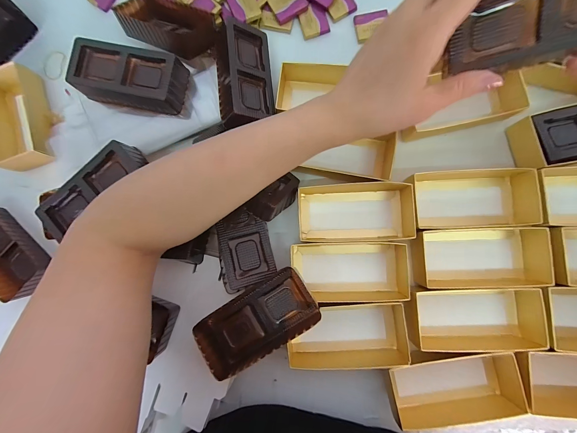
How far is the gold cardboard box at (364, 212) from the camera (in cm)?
26.9
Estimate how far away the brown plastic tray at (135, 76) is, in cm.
26.0
